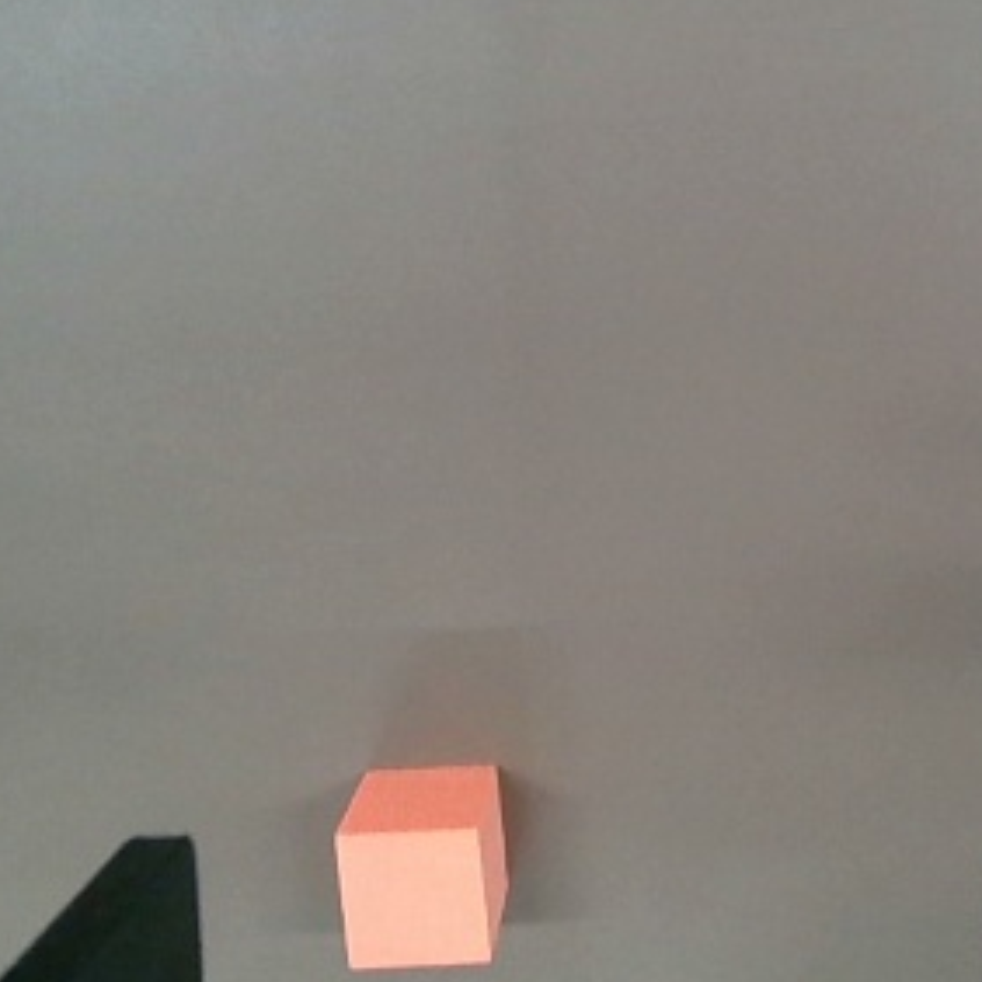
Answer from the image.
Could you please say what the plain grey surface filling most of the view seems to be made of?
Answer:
It's hard to be certain from the photo, but it seems to be a smooth, hard material with a slight sheen, perhaps metal or laminate.
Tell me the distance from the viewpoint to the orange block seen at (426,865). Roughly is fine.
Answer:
22in
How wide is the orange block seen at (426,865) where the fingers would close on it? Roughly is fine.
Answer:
3in
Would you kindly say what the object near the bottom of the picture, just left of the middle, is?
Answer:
An orange-pink cube-shaped block.
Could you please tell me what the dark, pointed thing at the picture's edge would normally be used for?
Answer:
It looks like a gripper finger, which is normally used for grasping and holding objects.
